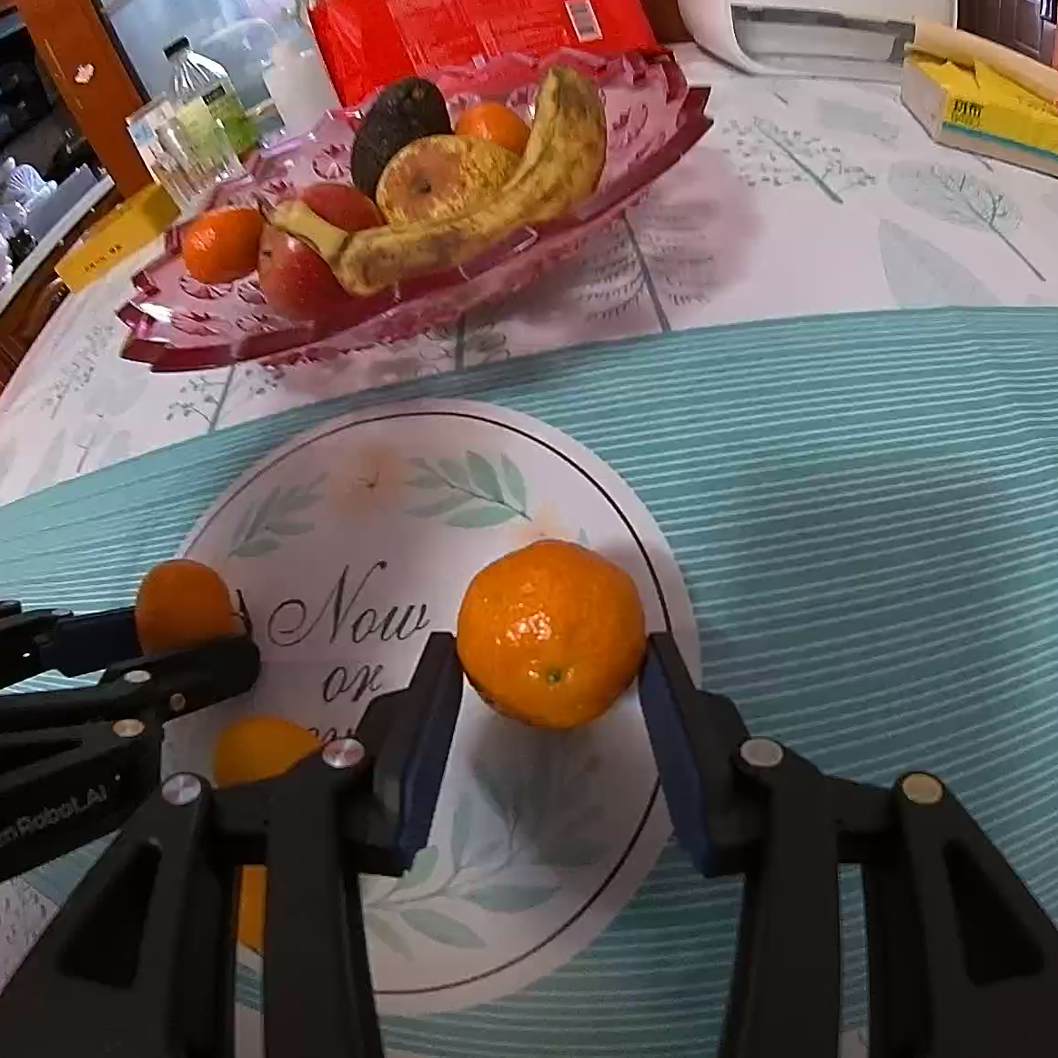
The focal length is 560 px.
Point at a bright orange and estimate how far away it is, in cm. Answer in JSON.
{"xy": [549, 624], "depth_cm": 10.4}
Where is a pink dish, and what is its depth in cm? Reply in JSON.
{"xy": [186, 325], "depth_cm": 19.0}
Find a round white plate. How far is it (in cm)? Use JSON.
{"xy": [353, 542], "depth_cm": 17.5}
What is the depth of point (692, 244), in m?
0.224
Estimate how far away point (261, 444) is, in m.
0.212
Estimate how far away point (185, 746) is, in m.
0.146
